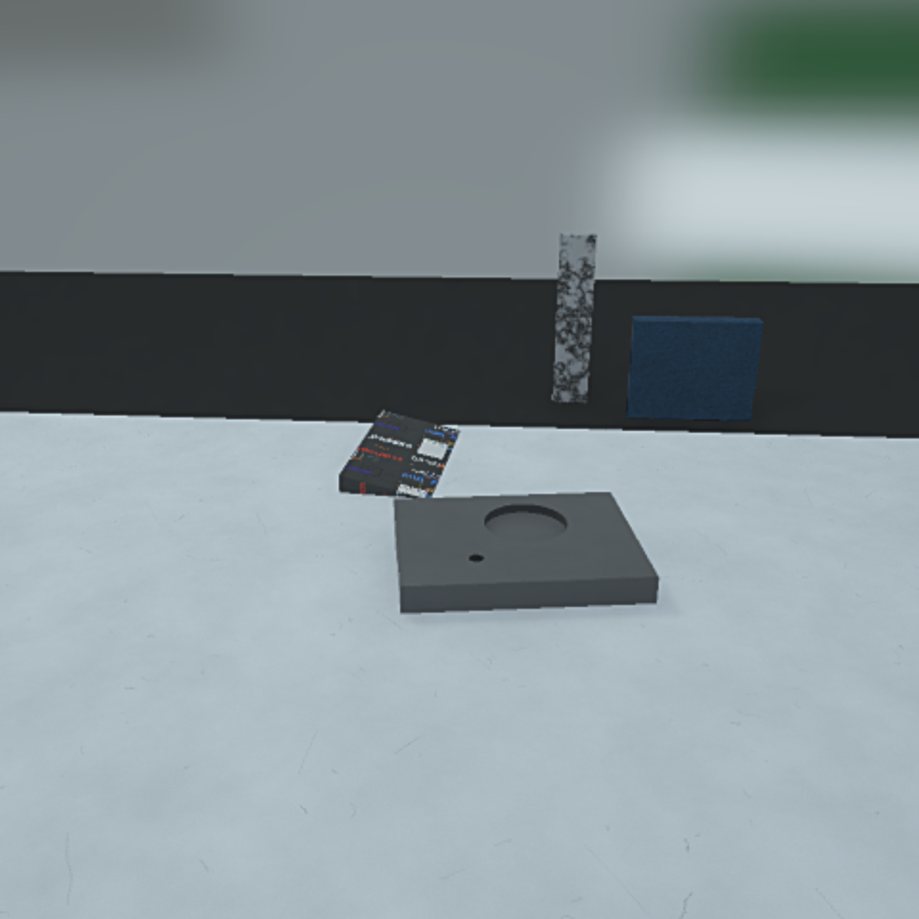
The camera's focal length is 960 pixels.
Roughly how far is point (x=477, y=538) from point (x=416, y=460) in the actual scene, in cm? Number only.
16
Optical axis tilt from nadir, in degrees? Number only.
67
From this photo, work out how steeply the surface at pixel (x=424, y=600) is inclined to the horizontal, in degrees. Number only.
90
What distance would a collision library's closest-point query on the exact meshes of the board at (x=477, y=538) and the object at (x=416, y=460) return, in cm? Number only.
3
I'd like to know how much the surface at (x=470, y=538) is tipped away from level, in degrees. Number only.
0
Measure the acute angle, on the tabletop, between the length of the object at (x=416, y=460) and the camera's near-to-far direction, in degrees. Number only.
9
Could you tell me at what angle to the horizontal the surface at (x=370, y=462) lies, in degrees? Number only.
12
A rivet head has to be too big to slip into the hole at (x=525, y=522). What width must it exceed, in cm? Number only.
5
